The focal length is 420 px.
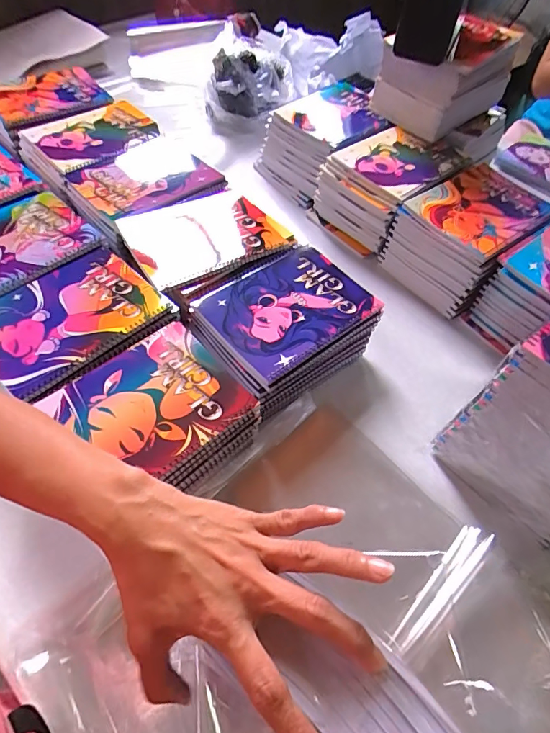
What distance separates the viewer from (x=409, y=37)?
59.9cm

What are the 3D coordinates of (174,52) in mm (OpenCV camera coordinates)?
(-227, -709, 952)

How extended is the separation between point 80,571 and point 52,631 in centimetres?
5.2

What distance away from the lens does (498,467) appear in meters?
0.438

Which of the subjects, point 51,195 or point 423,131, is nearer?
point 51,195

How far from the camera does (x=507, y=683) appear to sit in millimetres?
379

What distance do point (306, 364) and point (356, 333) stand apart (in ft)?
0.304

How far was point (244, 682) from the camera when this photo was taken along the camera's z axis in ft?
0.680

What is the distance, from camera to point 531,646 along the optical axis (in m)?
0.397

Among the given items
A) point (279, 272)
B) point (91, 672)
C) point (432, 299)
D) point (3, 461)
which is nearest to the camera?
point (3, 461)

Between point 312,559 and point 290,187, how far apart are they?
0.683 metres

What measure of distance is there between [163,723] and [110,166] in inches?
27.43

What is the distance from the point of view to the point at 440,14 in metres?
0.569

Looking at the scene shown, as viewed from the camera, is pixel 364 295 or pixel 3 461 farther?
pixel 364 295

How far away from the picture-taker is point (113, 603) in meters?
0.405

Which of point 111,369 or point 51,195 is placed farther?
point 51,195

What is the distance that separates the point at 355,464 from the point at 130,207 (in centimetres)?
47.5

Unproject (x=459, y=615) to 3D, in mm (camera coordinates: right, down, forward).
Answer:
(181, 244, 413)

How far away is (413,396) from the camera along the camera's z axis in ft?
1.864

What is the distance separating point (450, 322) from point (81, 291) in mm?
524

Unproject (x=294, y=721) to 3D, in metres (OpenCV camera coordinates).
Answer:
(0.009, 0.172, 0.204)

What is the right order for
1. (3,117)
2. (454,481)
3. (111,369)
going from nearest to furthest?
(111,369) → (454,481) → (3,117)

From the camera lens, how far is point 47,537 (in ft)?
1.443
